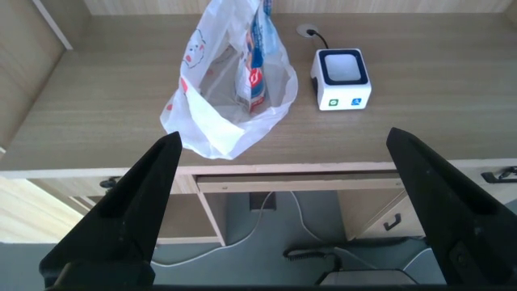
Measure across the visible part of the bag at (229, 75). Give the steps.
True span ≈ 18.6 cm
Opposite edges: (182, 58), (294, 99)
Span in pixels = √((294 − 182)² + (99 − 58)²) = 119 px
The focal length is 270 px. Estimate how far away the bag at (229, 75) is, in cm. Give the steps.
Depth = focal length × true span / span in pixels = 270 × 18.6 / 119 = 42.2 cm
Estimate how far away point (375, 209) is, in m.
0.773
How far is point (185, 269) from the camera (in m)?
0.979
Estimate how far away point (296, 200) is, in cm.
111.6
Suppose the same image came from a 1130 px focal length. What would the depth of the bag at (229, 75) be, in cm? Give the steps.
Depth = focal length × true span / span in pixels = 1130 × 18.6 / 119 = 176.6 cm
